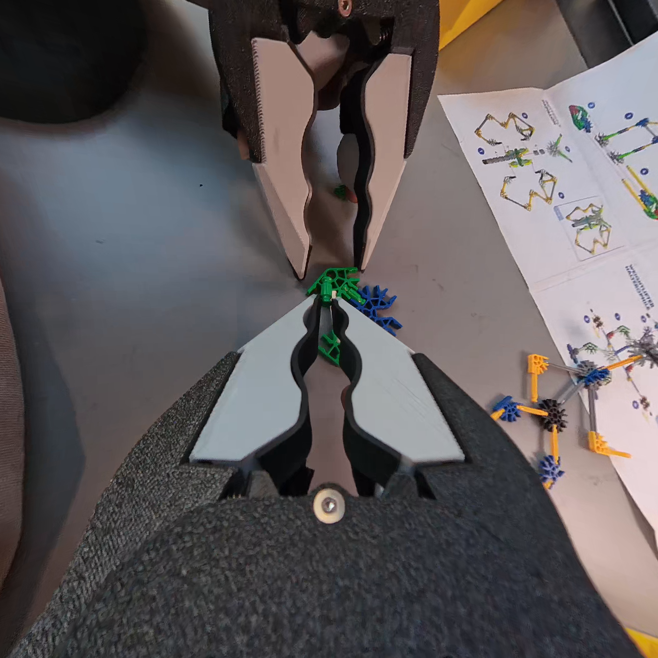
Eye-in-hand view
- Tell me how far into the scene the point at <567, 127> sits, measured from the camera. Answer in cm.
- roughly 28.0 centimetres
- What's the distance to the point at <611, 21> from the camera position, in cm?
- roughly 36.1 centimetres
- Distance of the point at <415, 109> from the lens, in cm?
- roughly 13.6 centimetres
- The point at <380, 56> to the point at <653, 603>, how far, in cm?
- roughly 37.2 centimetres
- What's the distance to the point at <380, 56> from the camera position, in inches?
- roughly 4.9 inches
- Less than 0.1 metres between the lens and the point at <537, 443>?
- no
